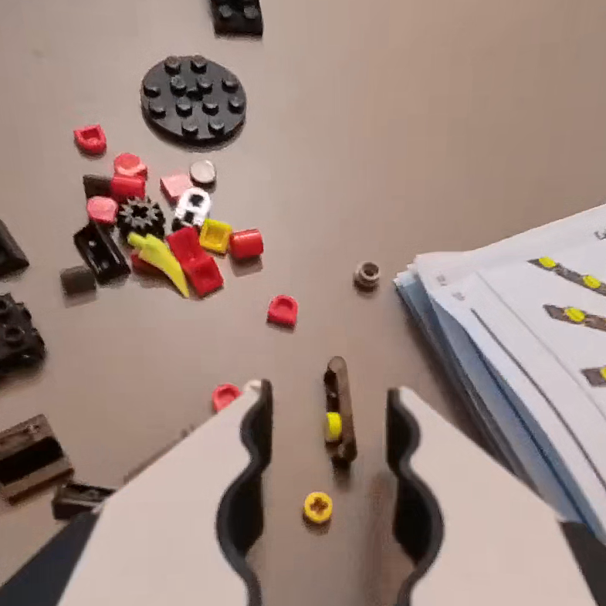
**Question:** how far apart the point at (x=471, y=178) and the point at (x=353, y=270)
A. 406 mm
B. 211 mm
C. 110 mm
D. 57 mm
**Answer:** D.

**Question:** Need to know if the point at (x=555, y=62) is further from the camera than the point at (x=471, y=178).
A. No
B. Yes
**Answer:** B.

**Question:** i need the depth for the point at (x=353, y=270)
A. 45 mm
B. 93 mm
C. 193 mm
D. 22 mm
**Answer:** C.

**Question:** Guess how far the point at (x=179, y=61) is from the lens.
A. 378 mm
B. 125 mm
C. 72 mm
D. 217 mm
**Answer:** D.

